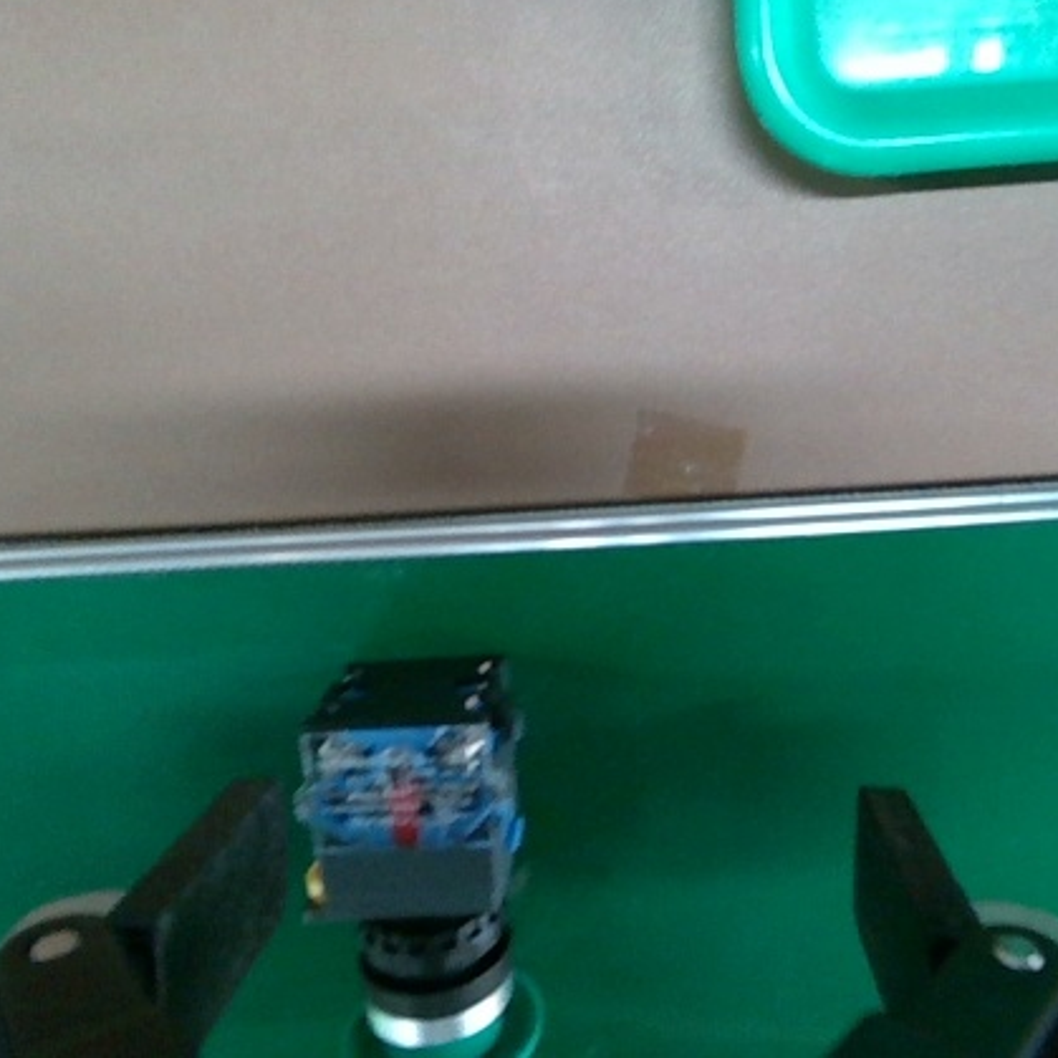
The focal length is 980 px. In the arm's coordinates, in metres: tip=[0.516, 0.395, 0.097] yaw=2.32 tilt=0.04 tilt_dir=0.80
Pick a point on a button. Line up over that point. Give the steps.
Button: at (410, 819)
Where the gripper would land: (587, 724)
Offset right in the picture ≈ -0.028 m
Offset up in the picture ≈ -0.002 m
Picture right, in the arm's axes = (cos(yaw), sin(yaw)) = (cos(2.32), sin(2.32)) = (-0.681, 0.732)
Picture up, in the arm's axes = (-sin(yaw), cos(yaw)) = (-0.732, -0.681)
Move = offset right * picture right + offset up * picture up = -0.028 * (-0.681, 0.732) + (-0.002) * (-0.732, -0.681) = (0.021, -0.019) m
New position = tip + move = (0.516, 0.395) + (0.021, -0.019) = (0.537, 0.376) m
Distance to move = sqrt(0.021^2 + (-0.019)^2) = 0.028 m
Lined up to begin with (within 0.02 m)? 0.028 >= 0.02, so no
